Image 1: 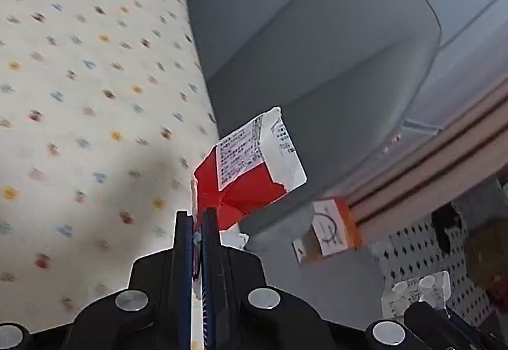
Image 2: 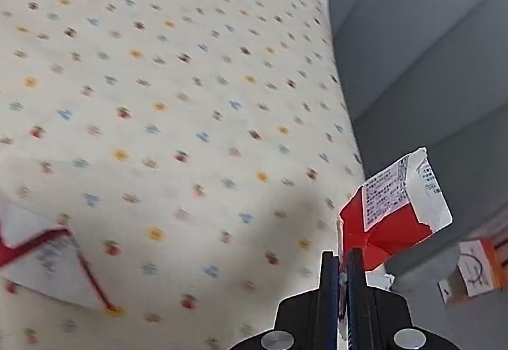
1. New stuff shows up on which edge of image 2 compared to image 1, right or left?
left
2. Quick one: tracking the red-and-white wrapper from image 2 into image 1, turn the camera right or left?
left
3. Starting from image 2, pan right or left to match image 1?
right
